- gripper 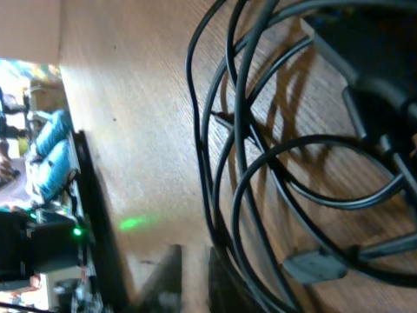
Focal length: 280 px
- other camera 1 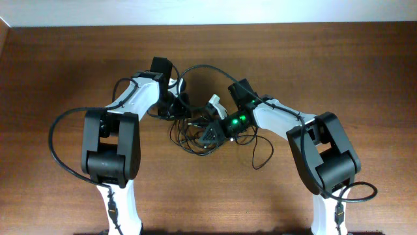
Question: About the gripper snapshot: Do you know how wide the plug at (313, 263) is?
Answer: 13 mm

